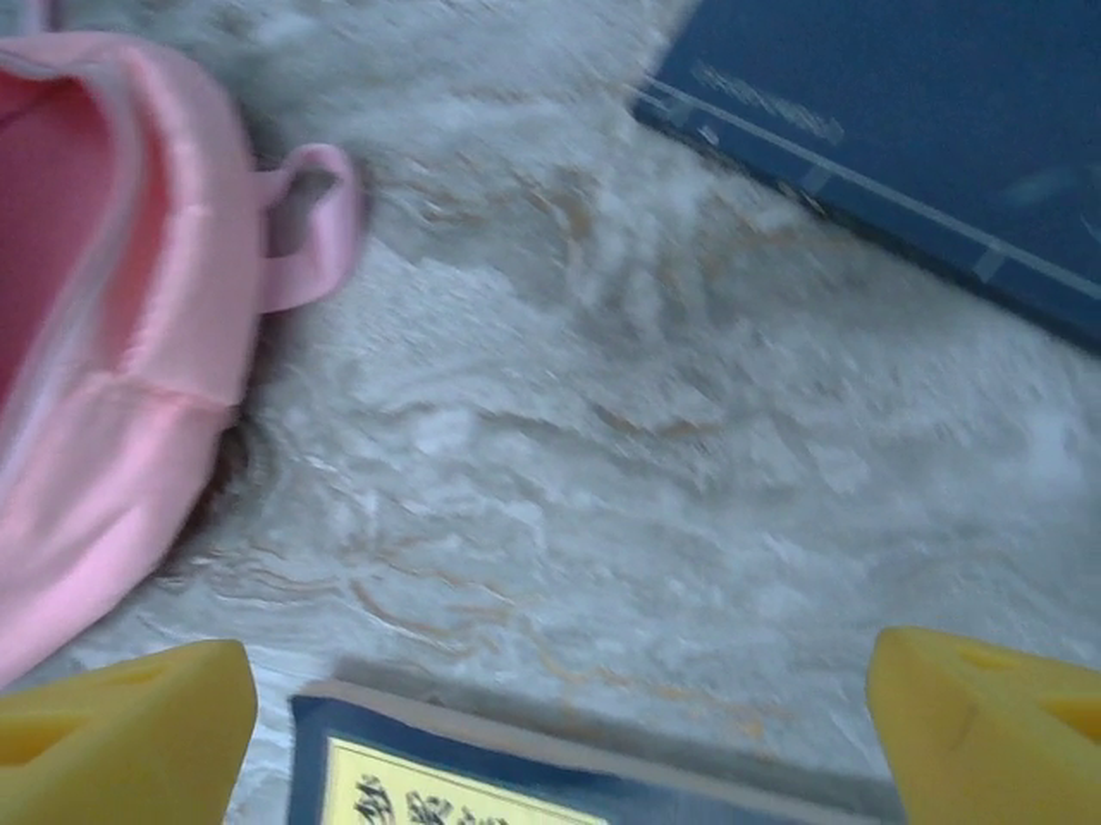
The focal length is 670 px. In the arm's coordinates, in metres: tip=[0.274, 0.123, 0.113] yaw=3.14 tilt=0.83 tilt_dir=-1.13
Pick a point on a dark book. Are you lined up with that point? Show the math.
Dark book: at (934, 124)
Spot straight below the gripper: (717, 639)
Error right in the image ≈ 0.071 m
Error up in the image ≈ 0.125 m
Image right, in the arm's axes = (cos(yaw), sin(yaw)) = (cos(3.14), sin(3.14)) = (-1.000, 0.002)
Image up, in the arm's axes = (-sin(yaw), cos(yaw)) = (-0.002, -1.000)
Move = error right × image right + error up × image up = 0.071 × (-1.000, 0.002) + 0.125 × (-0.002, -1.000) = (-0.071, -0.125) m
New position = tip + move = (0.274, 0.123) + (-0.071, -0.125) = (0.203, -0.002) m
Distance to move = √((-0.071)² + (-0.125)²) = 0.144 m
Lined up (within 0.02 m)? 0.144 ≥ 0.02, so no
